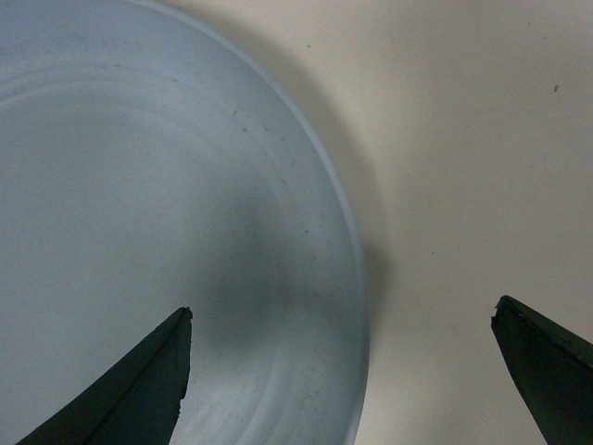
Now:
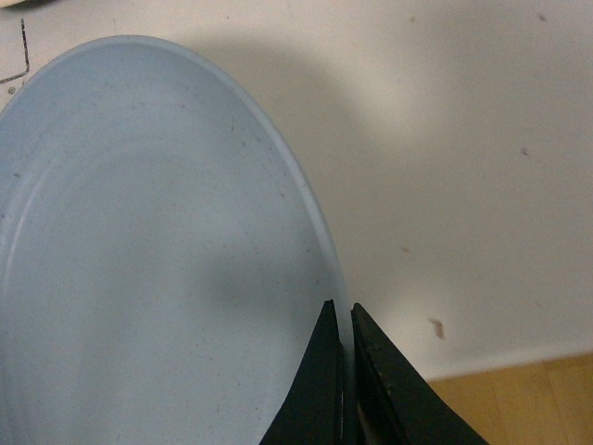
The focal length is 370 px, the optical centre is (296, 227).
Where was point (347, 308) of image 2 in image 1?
on the gripper
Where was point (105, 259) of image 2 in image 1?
hidden
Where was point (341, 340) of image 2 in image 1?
on the gripper
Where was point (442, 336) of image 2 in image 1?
out of view
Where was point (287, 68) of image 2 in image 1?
[388, 128]
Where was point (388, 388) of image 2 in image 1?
on the gripper
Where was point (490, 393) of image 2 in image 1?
out of view
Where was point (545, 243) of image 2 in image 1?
out of view
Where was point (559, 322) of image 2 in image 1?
out of view
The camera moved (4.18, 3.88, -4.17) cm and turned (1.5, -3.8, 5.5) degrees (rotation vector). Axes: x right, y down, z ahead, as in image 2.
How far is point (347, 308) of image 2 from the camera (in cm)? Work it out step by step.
Same point in image 1: it moves with the camera, so can't triangulate
Depth by eye ≈ 9.1 cm
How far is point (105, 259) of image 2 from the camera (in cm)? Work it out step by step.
Same point in image 1: hidden, so can't triangulate
Depth by eye ≈ 15.9 cm
